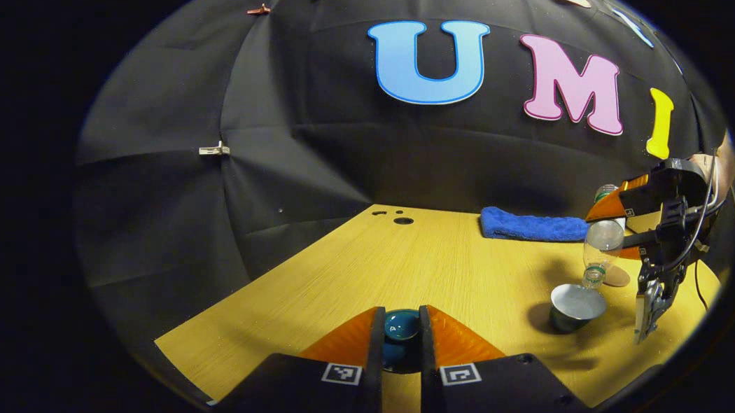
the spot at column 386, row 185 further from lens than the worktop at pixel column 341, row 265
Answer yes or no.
Yes
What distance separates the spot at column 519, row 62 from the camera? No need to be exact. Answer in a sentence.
I'd say 0.37 m.
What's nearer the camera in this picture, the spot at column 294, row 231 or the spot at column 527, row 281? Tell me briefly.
The spot at column 527, row 281, I think.
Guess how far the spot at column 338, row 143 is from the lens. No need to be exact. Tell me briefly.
Estimated at 0.66 m.
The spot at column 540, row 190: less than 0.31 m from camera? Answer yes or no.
No
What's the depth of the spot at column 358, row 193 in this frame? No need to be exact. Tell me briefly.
0.74 m from the camera.
